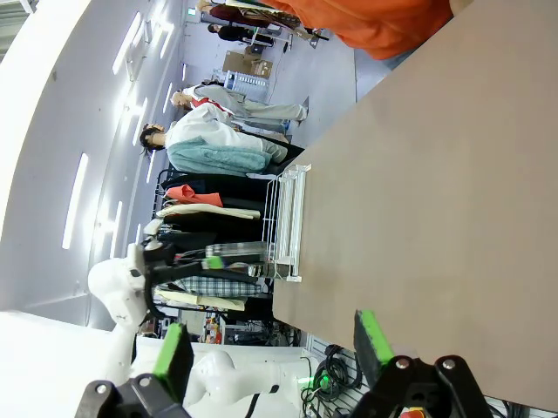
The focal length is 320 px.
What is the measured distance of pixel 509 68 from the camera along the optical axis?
299 millimetres

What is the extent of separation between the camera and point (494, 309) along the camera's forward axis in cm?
31.0

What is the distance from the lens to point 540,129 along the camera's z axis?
0.860 feet

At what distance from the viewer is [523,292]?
0.890ft

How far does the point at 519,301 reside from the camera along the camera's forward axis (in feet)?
0.902

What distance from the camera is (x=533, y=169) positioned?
10.79 inches

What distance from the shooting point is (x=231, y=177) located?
180.1 centimetres

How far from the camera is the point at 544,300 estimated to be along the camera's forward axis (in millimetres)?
240
